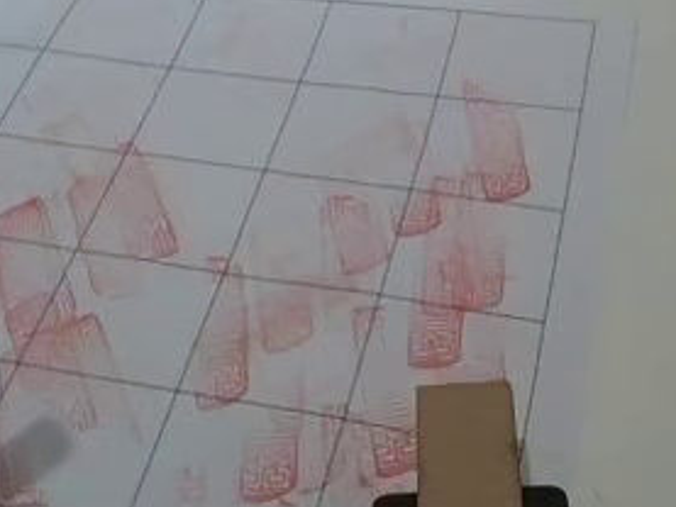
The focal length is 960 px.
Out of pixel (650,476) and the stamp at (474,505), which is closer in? the stamp at (474,505)
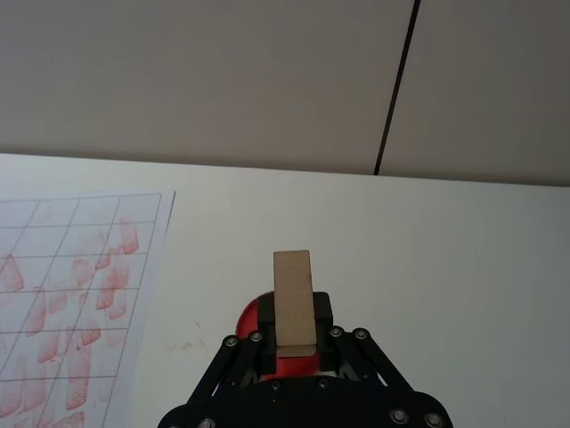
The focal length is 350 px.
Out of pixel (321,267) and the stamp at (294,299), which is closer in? the stamp at (294,299)
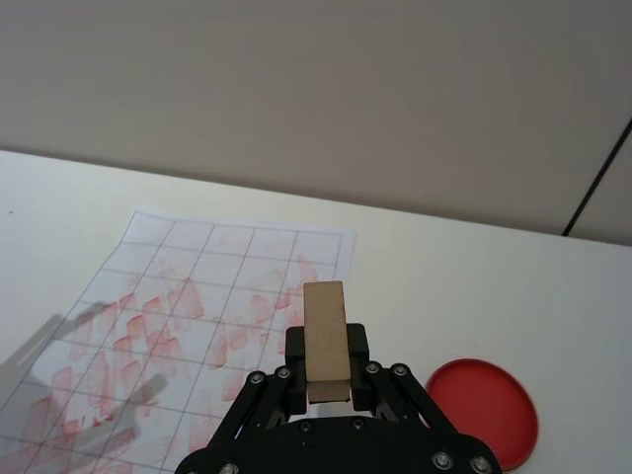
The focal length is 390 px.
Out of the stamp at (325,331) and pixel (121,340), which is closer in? the stamp at (325,331)
